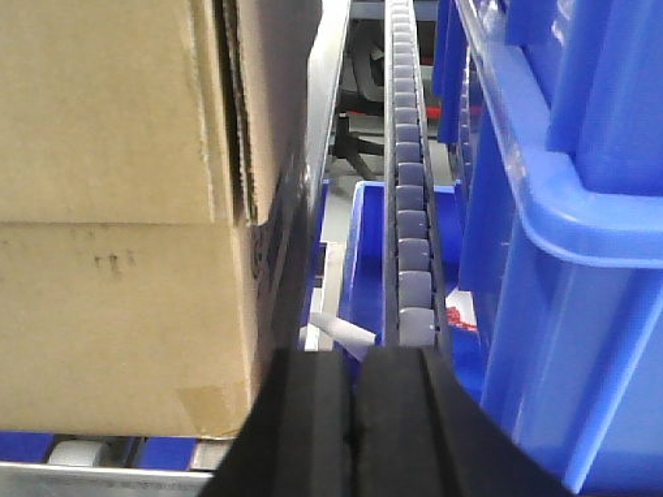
- closest to lens, the surface at x=0, y=409 or the surface at x=194, y=0: the surface at x=194, y=0
- line length the surface at x=194, y=0 to the surface at x=599, y=255: 14.0 cm
- the surface at x=74, y=471 depth value: 30.4 cm
- which nearer the surface at x=250, y=228 or the surface at x=407, y=371: the surface at x=407, y=371
